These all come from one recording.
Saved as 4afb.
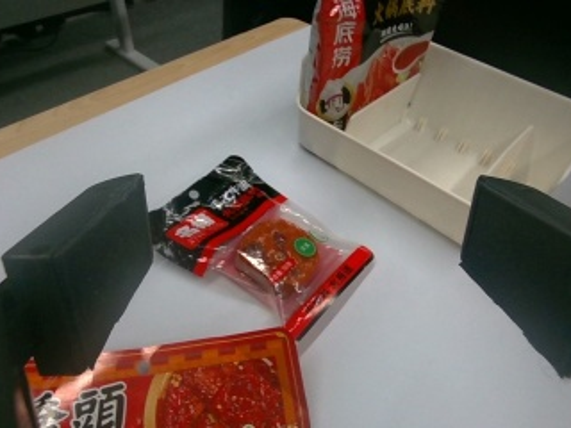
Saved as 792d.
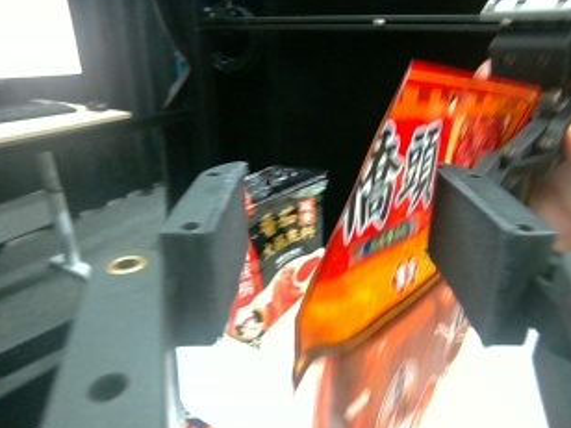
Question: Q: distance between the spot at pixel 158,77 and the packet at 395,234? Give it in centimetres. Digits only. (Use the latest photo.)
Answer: 267.2

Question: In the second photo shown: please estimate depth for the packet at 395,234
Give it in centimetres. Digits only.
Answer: 14.7

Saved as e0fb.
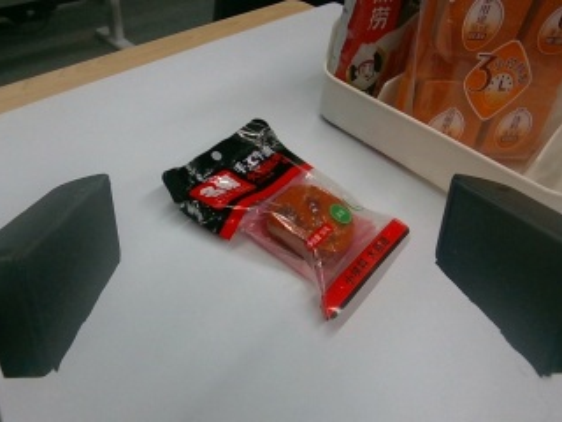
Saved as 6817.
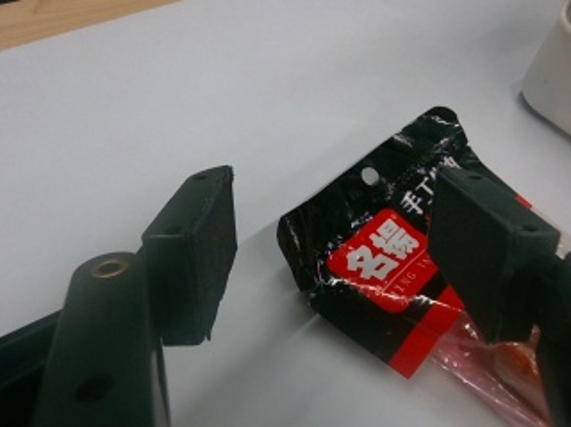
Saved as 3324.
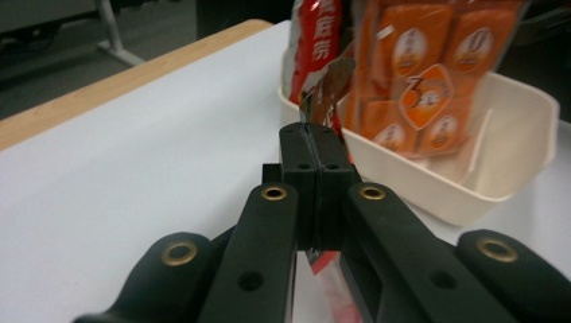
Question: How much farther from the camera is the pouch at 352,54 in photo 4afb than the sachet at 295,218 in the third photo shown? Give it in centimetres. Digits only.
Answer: 7.7

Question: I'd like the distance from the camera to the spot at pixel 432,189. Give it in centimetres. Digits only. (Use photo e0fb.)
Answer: 33.6

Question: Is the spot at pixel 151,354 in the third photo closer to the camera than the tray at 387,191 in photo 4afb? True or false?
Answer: True.

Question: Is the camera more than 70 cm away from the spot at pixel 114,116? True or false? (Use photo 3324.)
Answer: False.

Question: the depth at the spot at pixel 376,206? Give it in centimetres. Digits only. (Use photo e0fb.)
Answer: 31.0

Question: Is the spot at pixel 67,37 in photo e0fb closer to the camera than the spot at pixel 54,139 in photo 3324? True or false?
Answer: False.

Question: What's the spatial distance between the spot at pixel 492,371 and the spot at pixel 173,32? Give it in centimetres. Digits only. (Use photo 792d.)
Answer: 135.9

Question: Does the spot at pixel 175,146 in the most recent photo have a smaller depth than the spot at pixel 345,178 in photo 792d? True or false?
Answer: True.

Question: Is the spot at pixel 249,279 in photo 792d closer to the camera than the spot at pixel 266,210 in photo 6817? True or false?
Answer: False.

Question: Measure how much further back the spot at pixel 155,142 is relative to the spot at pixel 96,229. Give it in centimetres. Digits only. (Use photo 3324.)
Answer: 7.3

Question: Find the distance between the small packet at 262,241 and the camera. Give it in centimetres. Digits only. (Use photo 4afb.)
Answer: 29.3

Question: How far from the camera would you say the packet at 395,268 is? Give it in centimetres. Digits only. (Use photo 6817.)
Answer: 13.5

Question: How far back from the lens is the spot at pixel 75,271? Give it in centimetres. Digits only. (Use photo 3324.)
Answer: 20.3

